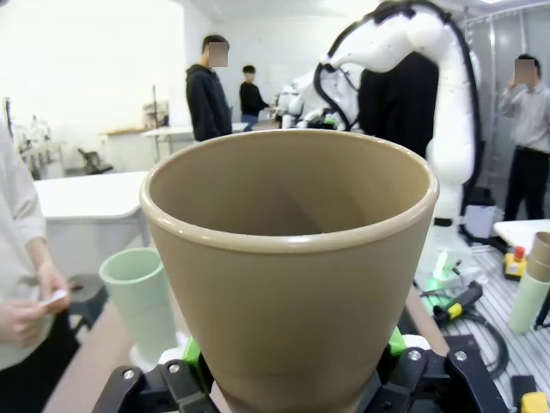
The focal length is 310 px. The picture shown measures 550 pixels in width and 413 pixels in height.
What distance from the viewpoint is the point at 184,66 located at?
11.238 feet

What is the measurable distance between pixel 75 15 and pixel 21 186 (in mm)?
4739

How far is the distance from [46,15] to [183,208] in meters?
5.415

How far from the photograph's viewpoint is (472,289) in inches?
26.62

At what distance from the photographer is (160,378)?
0.297 feet

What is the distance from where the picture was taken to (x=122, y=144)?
12.711 ft

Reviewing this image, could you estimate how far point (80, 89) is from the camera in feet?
12.876

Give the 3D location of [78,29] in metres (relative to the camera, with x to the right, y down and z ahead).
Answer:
(-2.946, -2.761, 3.530)

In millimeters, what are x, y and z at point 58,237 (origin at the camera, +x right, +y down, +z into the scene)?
(-1089, 128, 1338)

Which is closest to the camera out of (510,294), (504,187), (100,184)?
(510,294)

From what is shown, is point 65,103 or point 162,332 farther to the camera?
point 65,103

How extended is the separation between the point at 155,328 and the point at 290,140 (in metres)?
0.358

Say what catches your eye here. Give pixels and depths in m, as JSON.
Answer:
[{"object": "brown cup", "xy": [292, 249], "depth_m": 0.054}]

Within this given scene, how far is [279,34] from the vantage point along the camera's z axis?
4.262 metres

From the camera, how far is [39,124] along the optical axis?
373.4cm

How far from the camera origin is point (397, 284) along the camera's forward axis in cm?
6.9

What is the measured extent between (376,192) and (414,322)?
1.492 ft

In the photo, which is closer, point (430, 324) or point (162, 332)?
point (162, 332)
